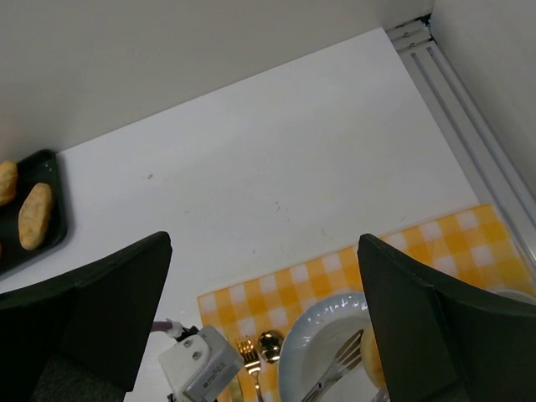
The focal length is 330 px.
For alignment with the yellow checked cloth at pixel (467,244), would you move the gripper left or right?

Right

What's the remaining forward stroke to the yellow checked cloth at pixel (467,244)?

Approximately 161 millimeters

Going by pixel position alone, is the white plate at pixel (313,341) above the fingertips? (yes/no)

No

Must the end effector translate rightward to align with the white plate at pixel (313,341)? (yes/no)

Yes

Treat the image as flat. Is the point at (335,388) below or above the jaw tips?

Below

